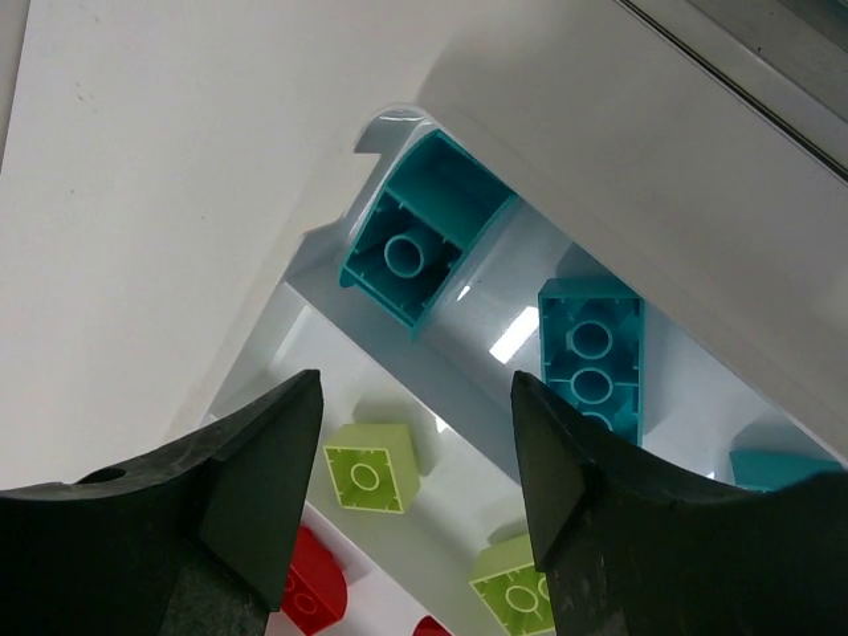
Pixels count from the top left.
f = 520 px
A horizontal line sweeps down the photo from the top edge. Which of the teal-blue lego @ <590, 317> or the red lego @ <316, 588> does it touch first?

The teal-blue lego.

If a robot cleared objects in order of distance from the camera, farthest first, would the red lego @ <316, 588> be cleared before the teal-blue lego @ <590, 317>?

Yes.

To keep a tool well away from the teal-blue lego @ <590, 317>, on which side of the red lego @ <316, 588> should it wait, left or right in the image?

Left.

To nest the teal-blue lego @ <590, 317> onto the yellow-green brick @ <372, 463>, which horizontal direction must the teal-blue lego @ <590, 317> move as the camera sees it: right or left?

Left.

Going from the bottom of the image toward the top, which do you get to later: the teal-blue lego @ <590, 317> or the red lego @ <316, 588>?

The teal-blue lego.

From the camera's point of view, which way should the gripper move to get away from the red lego @ <316, 588>, left or right?

Right.

